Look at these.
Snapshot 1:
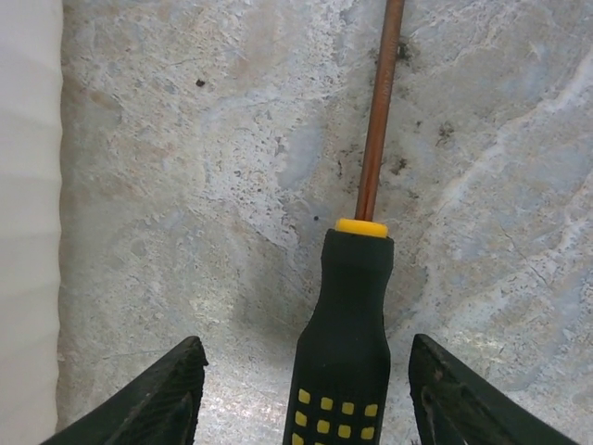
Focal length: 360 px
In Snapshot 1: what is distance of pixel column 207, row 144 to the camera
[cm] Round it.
11 cm
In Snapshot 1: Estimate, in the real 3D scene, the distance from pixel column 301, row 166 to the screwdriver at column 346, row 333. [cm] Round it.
5 cm
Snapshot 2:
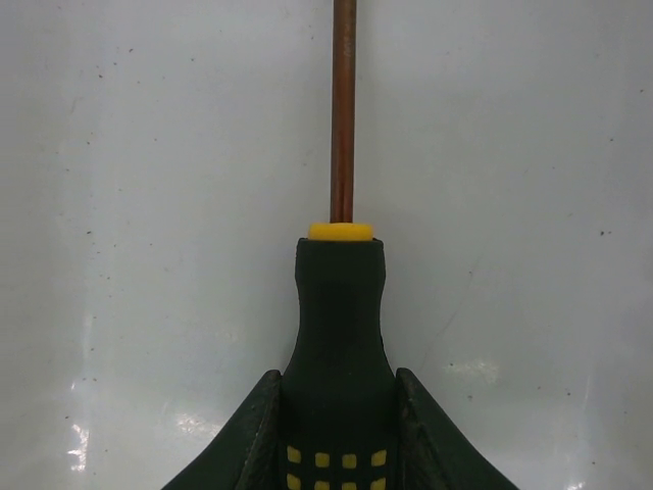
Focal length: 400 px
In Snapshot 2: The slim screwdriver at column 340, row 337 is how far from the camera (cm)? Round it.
8 cm
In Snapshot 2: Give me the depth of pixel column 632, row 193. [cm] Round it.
9 cm
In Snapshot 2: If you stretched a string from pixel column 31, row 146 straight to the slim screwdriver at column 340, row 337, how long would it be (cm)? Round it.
9 cm
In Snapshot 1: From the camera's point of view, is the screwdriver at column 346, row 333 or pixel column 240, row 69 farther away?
pixel column 240, row 69
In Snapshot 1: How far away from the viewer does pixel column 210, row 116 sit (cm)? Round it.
11 cm
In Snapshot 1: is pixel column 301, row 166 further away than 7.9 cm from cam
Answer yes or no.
yes
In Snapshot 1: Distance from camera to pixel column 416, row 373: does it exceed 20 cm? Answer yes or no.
no
